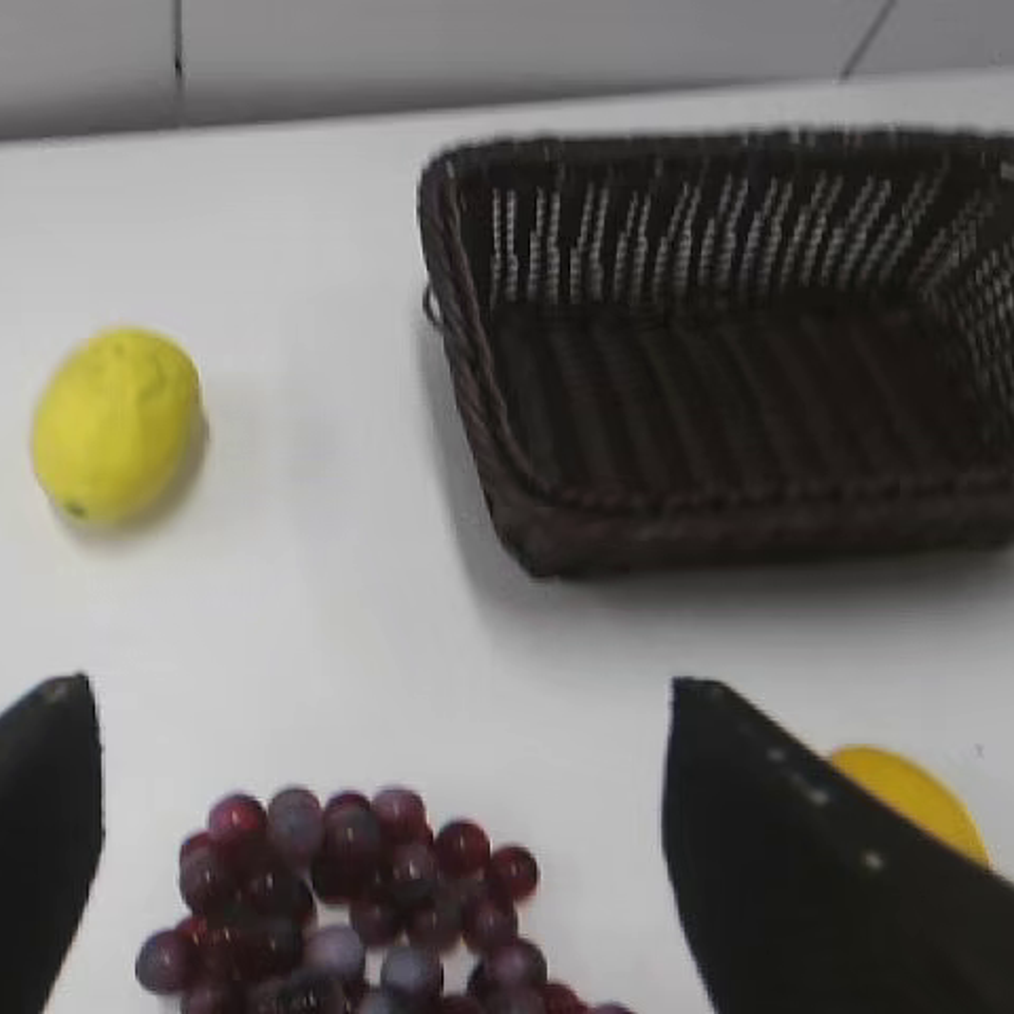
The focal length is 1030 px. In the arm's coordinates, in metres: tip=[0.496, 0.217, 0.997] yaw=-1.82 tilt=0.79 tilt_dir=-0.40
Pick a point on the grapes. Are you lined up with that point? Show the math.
Grapes: pixel (360, 911)
Where the gripper would land if it went straight down: (270, 863)
Error right in the picture ≈ 0.026 m
Error up in the picture ≈ -0.011 m
Picture right, in the arm's axes = (cos(yaw), sin(yaw)) = (cos(-1.82), sin(-1.82)) = (-0.247, -0.969)
Picture up, in the arm's axes = (-sin(yaw), cos(yaw)) = (0.969, -0.247)
Move = error right × picture right + error up × picture up = 0.026 × (-0.247, -0.969) + (-0.011) × (0.969, -0.247) = (-0.017, -0.022) m
Target = tip + move = (0.496, 0.217) + (-0.017, -0.022) = (0.479, 0.195) m
Distance to move = √((-0.017)² + (-0.022)²) = 0.028 m
Lined up (within 0.02 m)? 0.028 ≥ 0.02, so no
